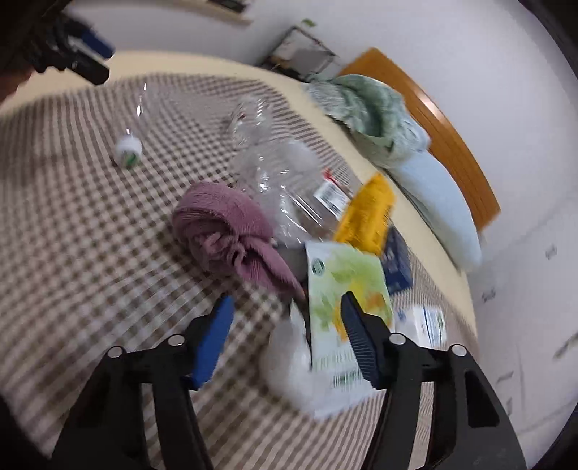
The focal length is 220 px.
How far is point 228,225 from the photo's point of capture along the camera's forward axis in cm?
14.8

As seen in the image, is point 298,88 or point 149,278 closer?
point 149,278

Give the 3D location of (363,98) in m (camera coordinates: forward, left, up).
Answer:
(0.774, -0.325, 0.606)

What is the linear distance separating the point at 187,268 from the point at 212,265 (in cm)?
2.4

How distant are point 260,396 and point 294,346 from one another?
0.052m

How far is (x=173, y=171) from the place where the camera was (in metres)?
0.203

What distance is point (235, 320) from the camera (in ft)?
0.545

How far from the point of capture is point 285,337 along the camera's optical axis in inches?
5.98

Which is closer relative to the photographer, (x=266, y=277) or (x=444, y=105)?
(x=266, y=277)

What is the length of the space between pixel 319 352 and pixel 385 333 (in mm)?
94

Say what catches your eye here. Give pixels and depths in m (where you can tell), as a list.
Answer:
- clear plastic sheet (285,181)
- purple cloth (231,231): 0.149 m

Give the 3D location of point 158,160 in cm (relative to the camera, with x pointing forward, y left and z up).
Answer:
(19.5, 13.6, 8.4)

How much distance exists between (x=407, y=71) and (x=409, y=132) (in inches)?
37.66

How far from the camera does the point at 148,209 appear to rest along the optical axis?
165mm

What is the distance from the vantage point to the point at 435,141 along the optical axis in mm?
1266

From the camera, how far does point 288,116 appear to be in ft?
1.533

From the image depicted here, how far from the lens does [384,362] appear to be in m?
0.062
